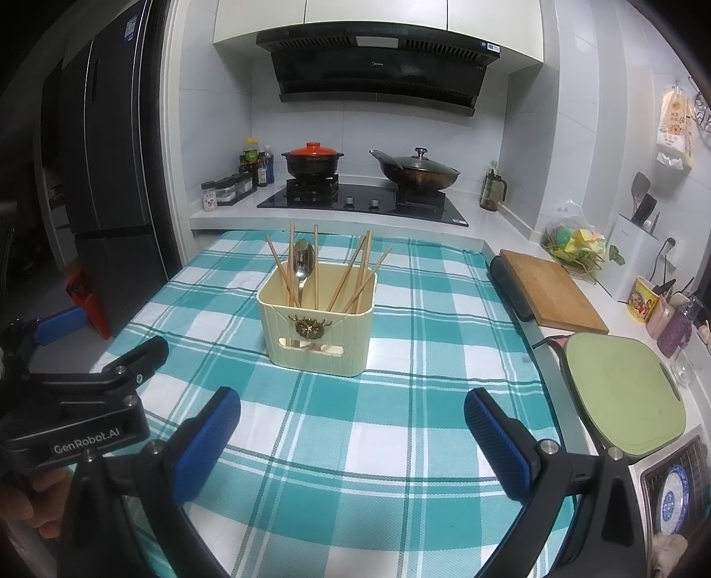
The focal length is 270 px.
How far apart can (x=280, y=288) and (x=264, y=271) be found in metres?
0.248

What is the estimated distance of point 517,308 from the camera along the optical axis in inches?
20.16

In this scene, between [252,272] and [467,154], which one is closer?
[252,272]

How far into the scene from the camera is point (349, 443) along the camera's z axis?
12.62 inches

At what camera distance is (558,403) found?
32.1 cm

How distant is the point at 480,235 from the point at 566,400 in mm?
611

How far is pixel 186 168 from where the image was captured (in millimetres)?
741

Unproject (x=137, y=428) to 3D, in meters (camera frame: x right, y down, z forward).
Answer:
(-0.093, 0.053, 0.083)

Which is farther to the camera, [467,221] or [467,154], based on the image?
[467,154]

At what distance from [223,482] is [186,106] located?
3.477 ft

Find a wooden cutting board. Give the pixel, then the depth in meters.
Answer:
(551, 290), 0.500 meters

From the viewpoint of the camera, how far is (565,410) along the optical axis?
299 millimetres

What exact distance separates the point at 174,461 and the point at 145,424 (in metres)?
0.045

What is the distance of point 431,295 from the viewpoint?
592mm

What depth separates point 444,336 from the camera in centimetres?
48.8

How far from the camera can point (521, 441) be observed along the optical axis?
0.237 feet

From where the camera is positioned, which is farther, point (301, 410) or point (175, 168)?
point (175, 168)

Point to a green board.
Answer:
[620, 391]

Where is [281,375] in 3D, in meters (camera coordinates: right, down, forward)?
(-0.107, 0.104, 0.401)
